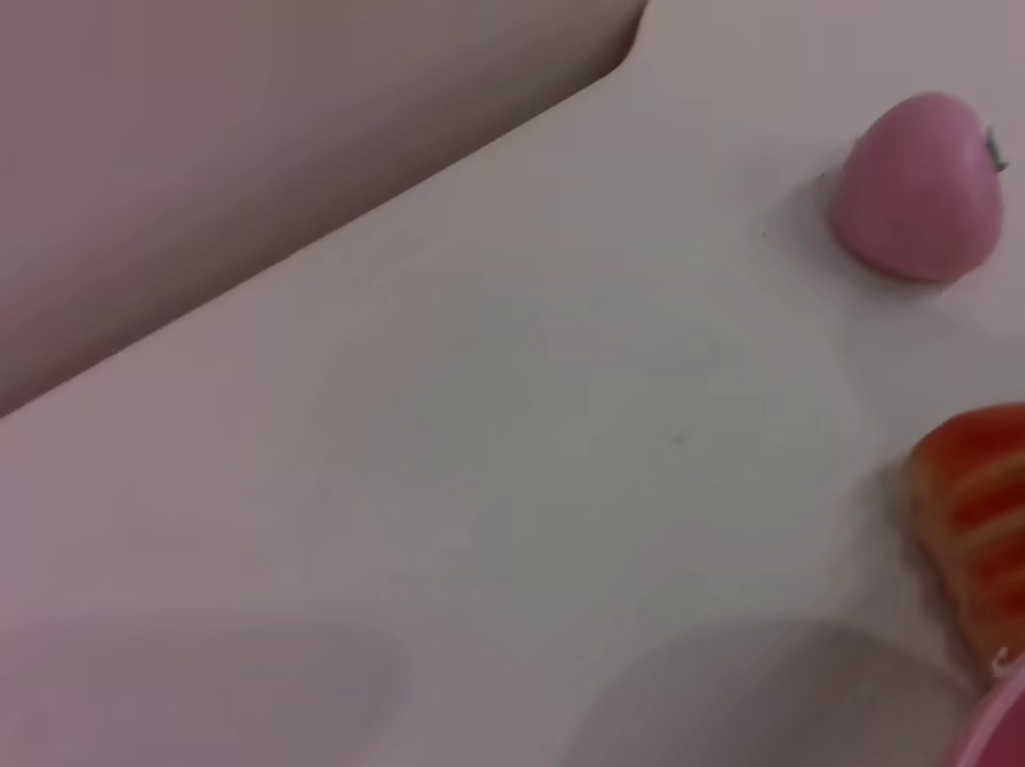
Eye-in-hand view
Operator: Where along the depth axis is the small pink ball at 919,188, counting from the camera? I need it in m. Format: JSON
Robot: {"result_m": 0.391}
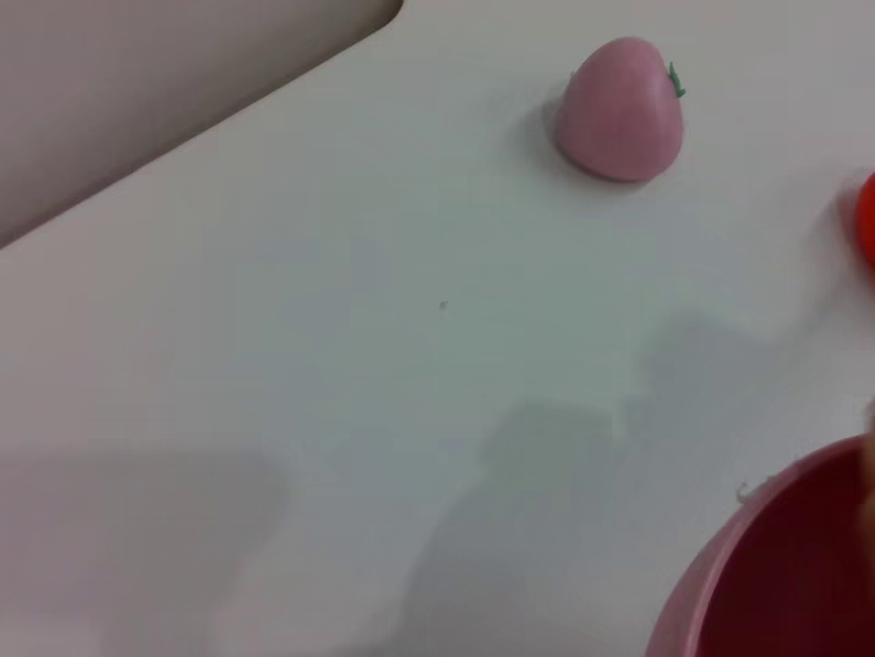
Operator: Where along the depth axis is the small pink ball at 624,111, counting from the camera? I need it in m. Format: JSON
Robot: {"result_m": 0.380}
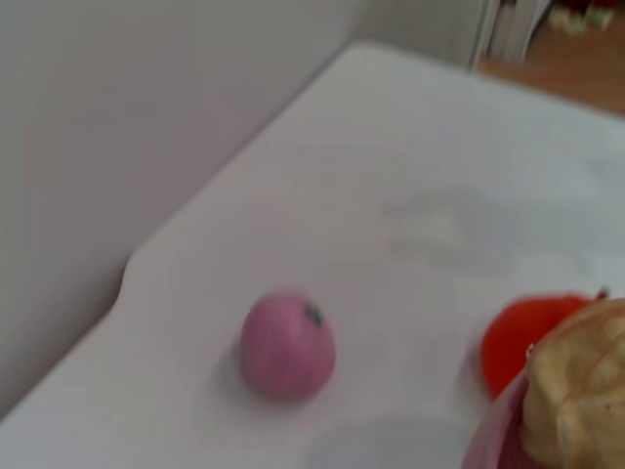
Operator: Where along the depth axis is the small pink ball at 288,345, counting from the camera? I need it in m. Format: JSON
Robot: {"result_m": 0.354}
